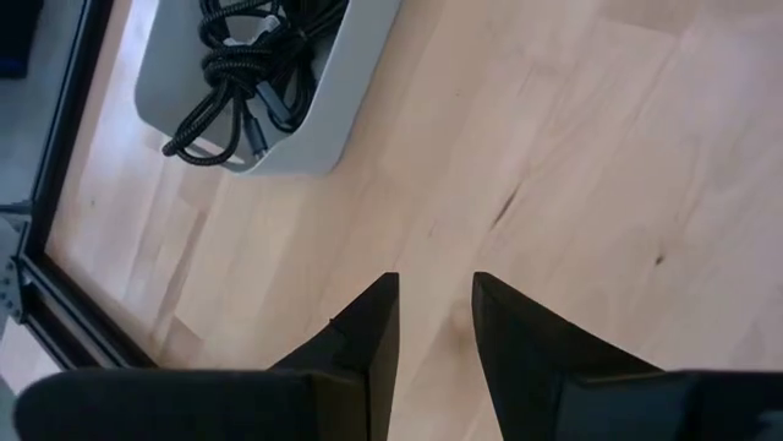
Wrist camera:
Question: The tray at (332, 136) is the target. How far do I shift sideways and vertically to align?
A) 5.4 cm to the left and 1.9 cm up
B) 5.4 cm to the right and 1.9 cm up
Answer: A) 5.4 cm to the left and 1.9 cm up

Question: Is the tray at (332, 136) beyond where the jaws end up after a 30 cm advance along their pointing direction?
A) Yes
B) No
Answer: B) No

